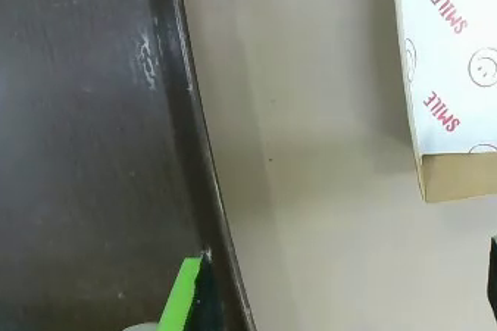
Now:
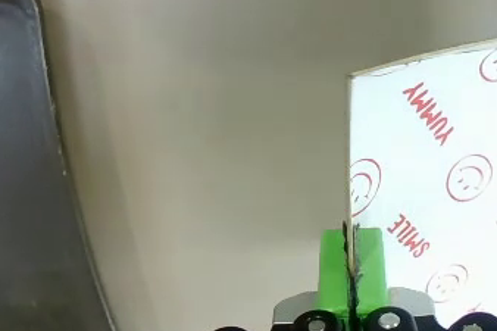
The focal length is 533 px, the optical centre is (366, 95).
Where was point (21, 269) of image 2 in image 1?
[106, 248]
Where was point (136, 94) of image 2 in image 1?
out of view
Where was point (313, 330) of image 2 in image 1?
on the gripper
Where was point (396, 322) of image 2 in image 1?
on the gripper
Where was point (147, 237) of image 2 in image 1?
[288, 186]
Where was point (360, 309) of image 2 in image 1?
on the gripper
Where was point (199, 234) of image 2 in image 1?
[357, 176]
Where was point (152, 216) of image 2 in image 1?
[295, 157]
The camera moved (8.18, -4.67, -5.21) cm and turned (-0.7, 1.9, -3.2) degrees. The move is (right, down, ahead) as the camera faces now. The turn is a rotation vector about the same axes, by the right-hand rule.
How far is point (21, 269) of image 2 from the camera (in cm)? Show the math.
Match in image 1: (106, 248)
Lens distortion: too large to triangulate
Depth ≈ 26.8 cm
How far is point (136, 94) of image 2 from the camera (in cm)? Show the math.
Match in image 1: out of view, so can't triangulate
Depth ≈ 26.3 cm
